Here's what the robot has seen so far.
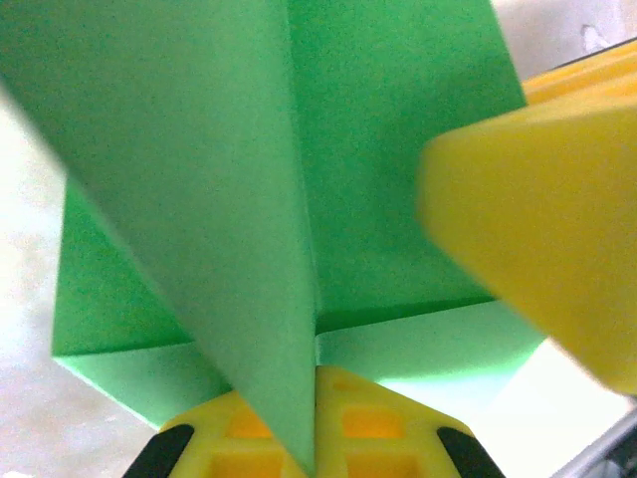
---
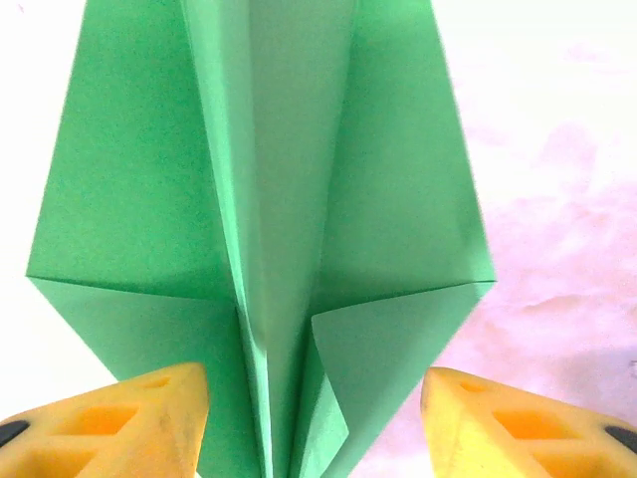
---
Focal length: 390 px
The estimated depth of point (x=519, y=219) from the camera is 13.0 cm.
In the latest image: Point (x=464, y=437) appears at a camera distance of 7.0 cm.
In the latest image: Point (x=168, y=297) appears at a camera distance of 10.2 cm.
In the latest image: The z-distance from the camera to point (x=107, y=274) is 9.8 cm.
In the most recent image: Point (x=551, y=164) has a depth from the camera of 12.7 cm.
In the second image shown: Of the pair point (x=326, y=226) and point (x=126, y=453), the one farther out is point (x=326, y=226).
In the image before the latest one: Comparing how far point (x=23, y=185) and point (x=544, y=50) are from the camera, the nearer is point (x=23, y=185).
